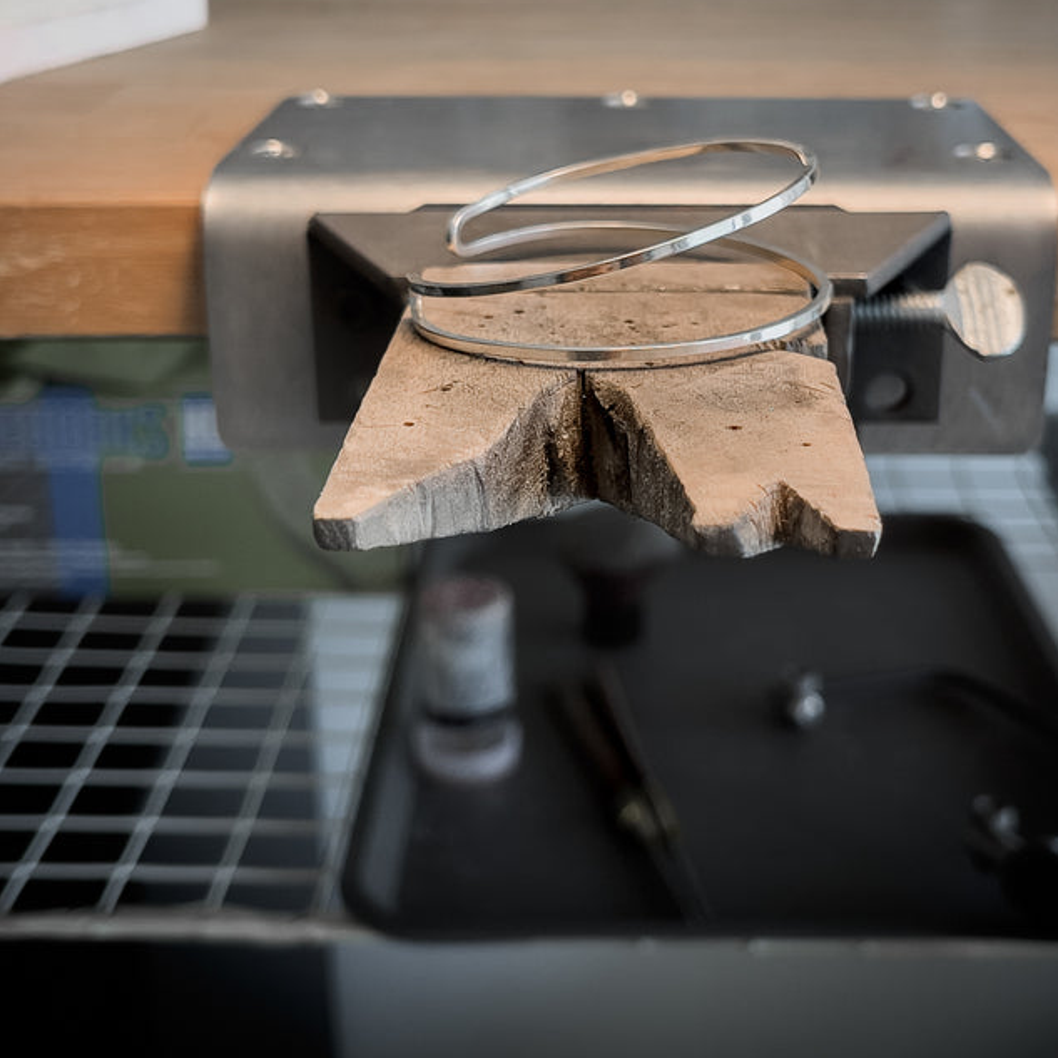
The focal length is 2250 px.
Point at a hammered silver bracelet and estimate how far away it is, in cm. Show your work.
Pixel: (625, 263)
Edges: (410, 289), (823, 273)
Apparent size = sqrt((823 - 410)^2 + (289 - 273)^2) = 413 px
Real size ≈ 6.3 cm
Depth = focal length * real size / apparent size = 2250 * 6.3 / 413 = 34.3 cm
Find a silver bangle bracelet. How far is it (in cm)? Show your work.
Pixel: (645, 351)
Edges: (420, 331), (829, 300)
Apparent size = sqrt((829 - 420)^2 + (331 - 300)^2) = 410 px
Real size ≈ 6.0 cm
Depth = focal length * real size / apparent size = 2250 * 6.0 / 410 = 32.9 cm
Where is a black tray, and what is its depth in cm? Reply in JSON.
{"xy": [754, 769], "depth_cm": 67.8}
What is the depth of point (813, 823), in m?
0.65
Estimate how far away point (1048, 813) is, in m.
0.64
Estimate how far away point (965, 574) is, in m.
0.81
